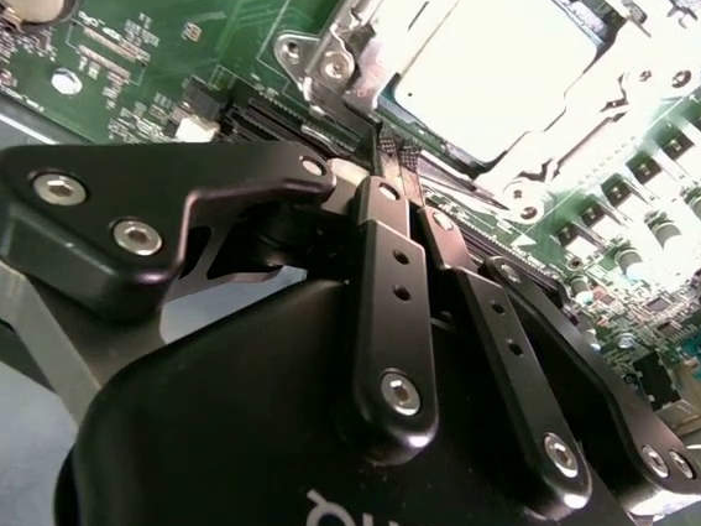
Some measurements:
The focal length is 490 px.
Prompt: what depth is the point at (x=439, y=274) at
Give it in cm.
Response: roughly 11.4 centimeters

Prompt: Can you tell how far the point at (x=377, y=114) is from the camera? Give it in cm.
Response: roughly 14.7 centimeters

Prompt: Q: distance between the point at (x=140, y=163) and the point at (x=346, y=405)? Give it in cm.
Response: roughly 5.6 centimeters

Prompt: What's the length of the vector from the point at (x=439, y=274) to the point at (x=377, y=114)? Give it in cm.
Response: roughly 5.8 centimeters

Prompt: I want to know how far the point at (x=346, y=405) is from the camera. Give it in cm.
Response: roughly 6.8 centimeters

Prompt: Distance between the point at (x=153, y=82) and the point at (x=547, y=41) please
Give it in cm.
Response: roughly 11.1 centimeters

Prompt: Out of the point at (x=226, y=353) and the point at (x=153, y=82), which is closer in?
Response: the point at (x=226, y=353)

Prompt: Of the point at (x=547, y=41) and the point at (x=140, y=163), which has the smaller depth?
Response: the point at (x=140, y=163)

